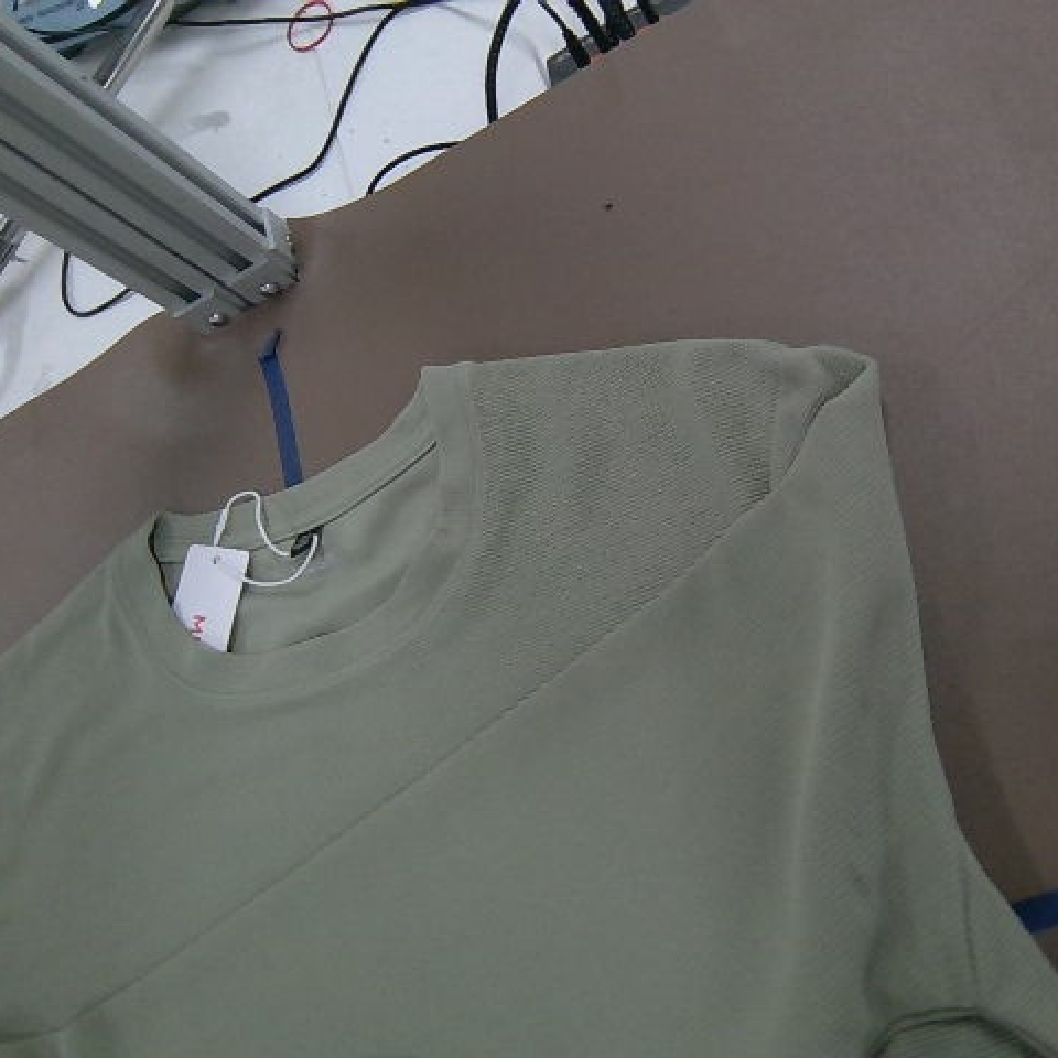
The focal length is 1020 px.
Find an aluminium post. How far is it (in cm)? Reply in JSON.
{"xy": [115, 179], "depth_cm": 42.1}
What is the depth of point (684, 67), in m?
0.459
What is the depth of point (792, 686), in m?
0.364
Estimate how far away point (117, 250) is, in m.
0.456
